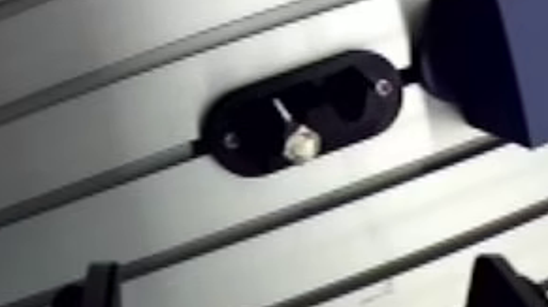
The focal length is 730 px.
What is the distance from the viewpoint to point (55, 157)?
35.2 cm

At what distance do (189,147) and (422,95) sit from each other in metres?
0.13

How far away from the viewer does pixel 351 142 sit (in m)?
0.37

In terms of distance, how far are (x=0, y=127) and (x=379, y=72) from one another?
19.3cm

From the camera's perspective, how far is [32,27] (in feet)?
1.11

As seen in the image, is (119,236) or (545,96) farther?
(119,236)

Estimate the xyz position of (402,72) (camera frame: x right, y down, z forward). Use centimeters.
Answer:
(6.9, -4.3, 38.3)

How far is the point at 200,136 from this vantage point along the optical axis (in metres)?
0.37

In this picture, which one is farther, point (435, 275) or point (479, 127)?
point (435, 275)

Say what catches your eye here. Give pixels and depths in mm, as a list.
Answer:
- blue block (507, 81): 323 mm
- black holder (362, 96): 354 mm

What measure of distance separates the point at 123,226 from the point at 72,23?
10.7 cm

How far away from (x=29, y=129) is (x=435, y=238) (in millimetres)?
227

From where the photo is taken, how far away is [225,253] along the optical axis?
378mm

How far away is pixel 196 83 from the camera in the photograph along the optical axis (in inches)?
14.13

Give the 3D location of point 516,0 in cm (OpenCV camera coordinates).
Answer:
(11.0, -6.9, 30.7)

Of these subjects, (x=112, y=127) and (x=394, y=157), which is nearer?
(x=112, y=127)

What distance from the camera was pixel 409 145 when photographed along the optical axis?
15.13 inches

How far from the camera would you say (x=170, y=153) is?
1.210ft
